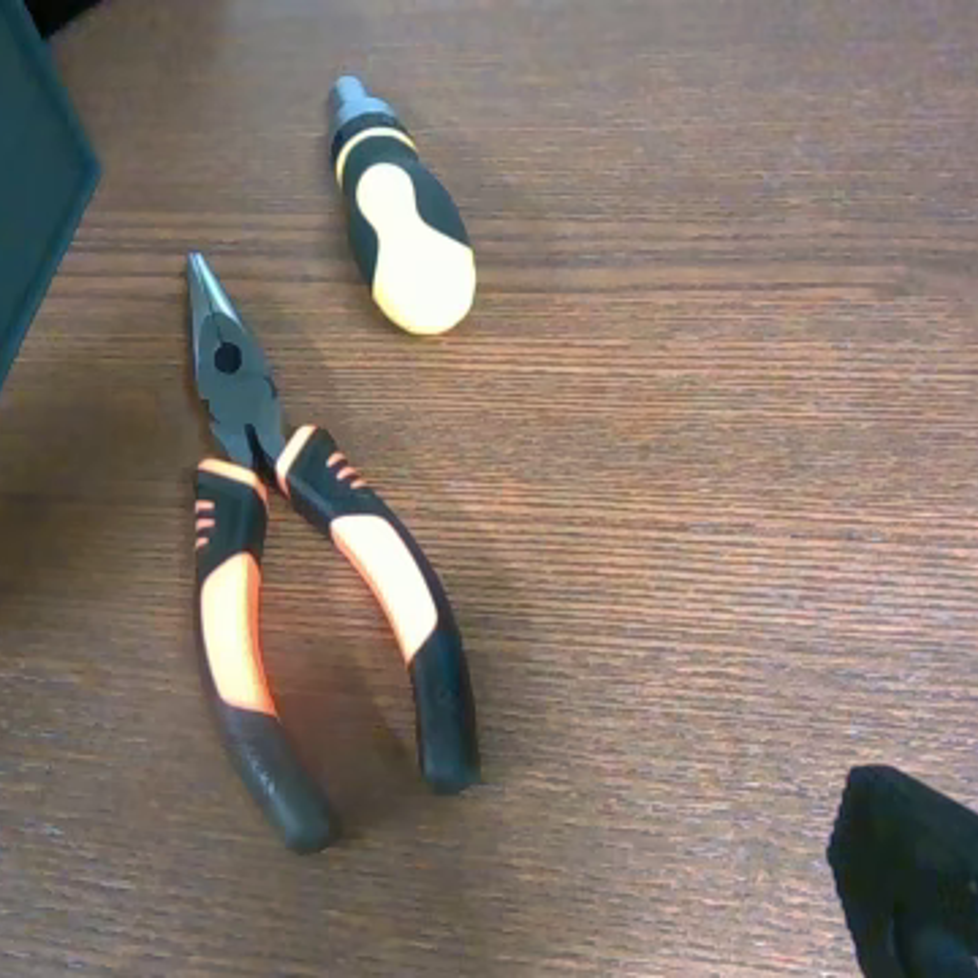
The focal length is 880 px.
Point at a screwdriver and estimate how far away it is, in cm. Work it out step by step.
Location: (406, 226)
Opposite edges: (348, 224), (439, 182)
Size in pixels = √((439 − 348)² + (224 − 182)²) = 100 px
Physical size ≈ 2.6 cm
Depth = focal length × physical size ÷ size in pixels = 880 × 2.6 ÷ 100 = 22.9 cm
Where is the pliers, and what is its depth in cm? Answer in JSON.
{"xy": [273, 457], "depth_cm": 21.1}
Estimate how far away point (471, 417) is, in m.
0.226
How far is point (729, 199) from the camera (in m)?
0.255
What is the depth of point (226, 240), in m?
0.269
